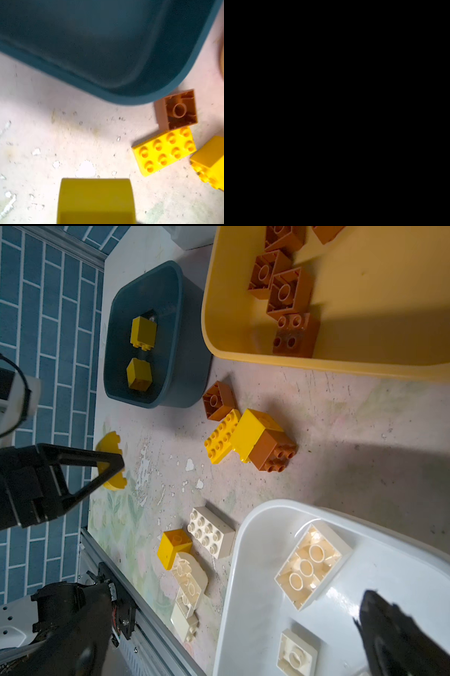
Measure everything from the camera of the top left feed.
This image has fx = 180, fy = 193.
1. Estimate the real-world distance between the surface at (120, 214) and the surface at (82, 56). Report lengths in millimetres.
139 millimetres
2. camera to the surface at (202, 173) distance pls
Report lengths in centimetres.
20.7 centimetres
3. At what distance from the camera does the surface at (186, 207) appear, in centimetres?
21.6 centimetres
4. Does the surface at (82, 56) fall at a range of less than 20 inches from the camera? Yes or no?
Yes
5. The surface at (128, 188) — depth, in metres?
0.079 metres
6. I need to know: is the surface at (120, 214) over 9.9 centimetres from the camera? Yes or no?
No
